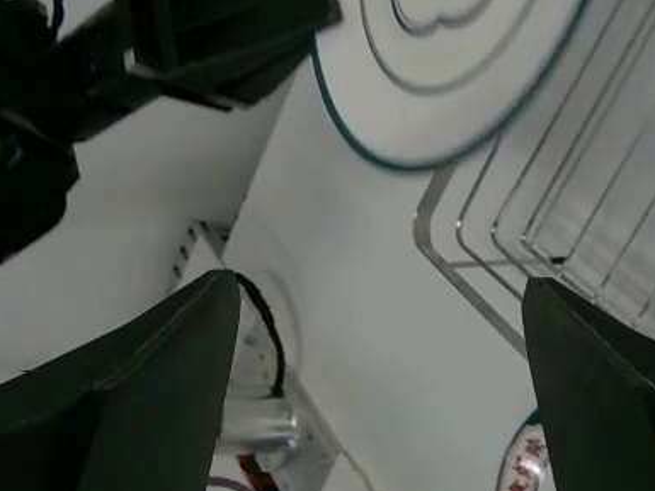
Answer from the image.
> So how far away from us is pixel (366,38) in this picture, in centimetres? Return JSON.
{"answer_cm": 27.0}
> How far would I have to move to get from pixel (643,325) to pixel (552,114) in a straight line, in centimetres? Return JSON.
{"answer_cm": 16.5}
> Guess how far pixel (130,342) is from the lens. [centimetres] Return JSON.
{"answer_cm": 10.7}
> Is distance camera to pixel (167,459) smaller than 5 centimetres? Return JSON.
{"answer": false}
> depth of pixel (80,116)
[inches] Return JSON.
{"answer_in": 15.2}
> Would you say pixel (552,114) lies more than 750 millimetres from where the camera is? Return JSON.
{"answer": false}
